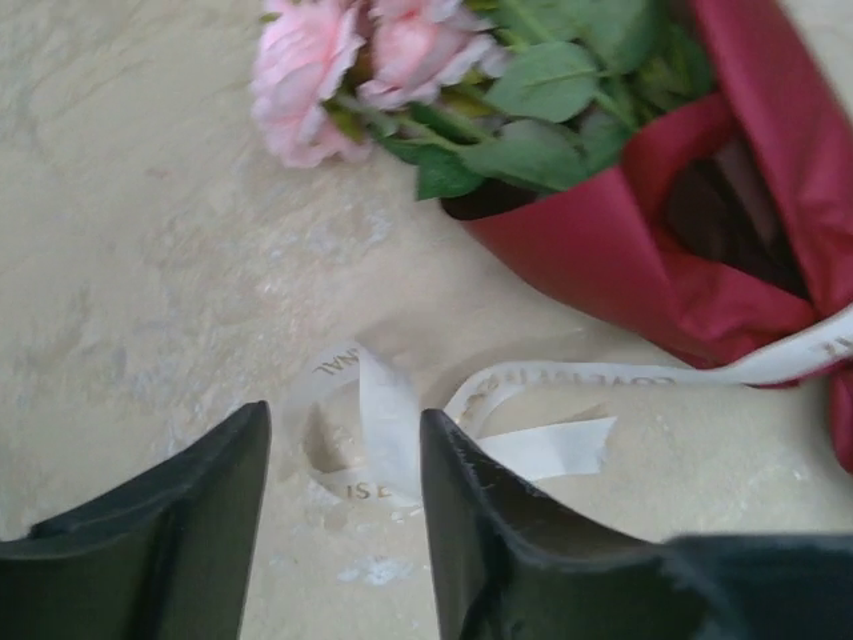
**Suppose the image were accidentally flipped horizontally. Would the bouquet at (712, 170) then show up to the right or left of the pink bloom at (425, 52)?**
left

**After swapping the positions of the pink bloom and the bouquet in an editor, which side of the pink bloom is the bouquet on, left or right?**
left

